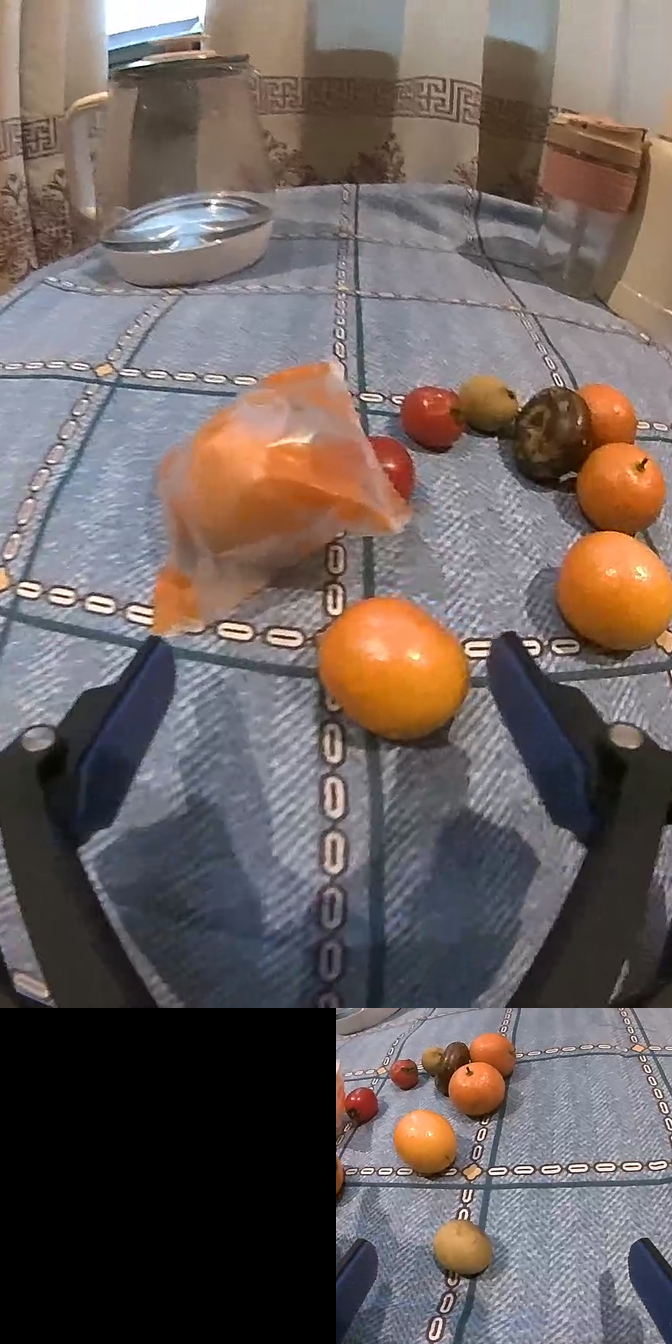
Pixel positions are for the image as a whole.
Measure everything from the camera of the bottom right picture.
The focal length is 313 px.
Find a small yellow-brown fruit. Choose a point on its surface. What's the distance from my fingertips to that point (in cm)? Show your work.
Where the fingertips would meet: pixel (501, 1241), depth ≈ 12.9 cm
Small yellow-brown fruit: pixel (463, 1246), depth ≈ 13.7 cm
Ahead = object depth − fingertip depth = 13.7 − 12.9 = 0.8 cm
Right of the fingertips ≈ -1.8 cm
Down from the fingertips ≈ 0.5 cm
Distance = √(ahead² + right² + down²) = √(0.8² + (-1.8)² + 0.5²) = 2.0 cm
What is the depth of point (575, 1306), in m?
0.124
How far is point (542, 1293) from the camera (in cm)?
13.2
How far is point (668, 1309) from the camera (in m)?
0.073
